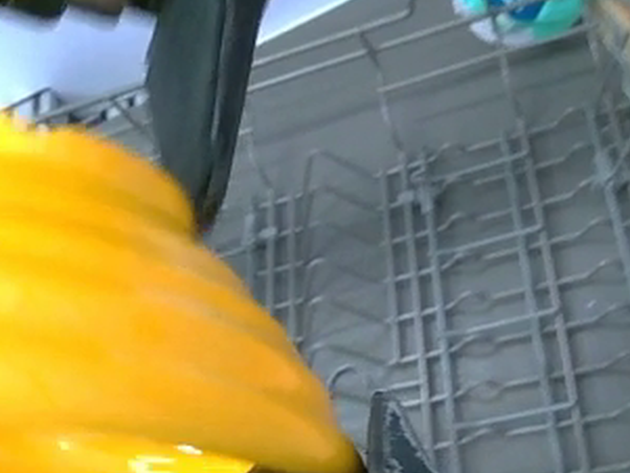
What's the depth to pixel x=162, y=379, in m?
0.108 m.

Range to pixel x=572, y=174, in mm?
514 mm.

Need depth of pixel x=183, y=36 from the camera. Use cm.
18.1 cm.

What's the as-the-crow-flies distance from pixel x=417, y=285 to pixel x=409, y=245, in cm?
3.1 cm.

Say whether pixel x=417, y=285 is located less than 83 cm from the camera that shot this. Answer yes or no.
Yes.

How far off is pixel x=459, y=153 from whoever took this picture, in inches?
22.0 in.

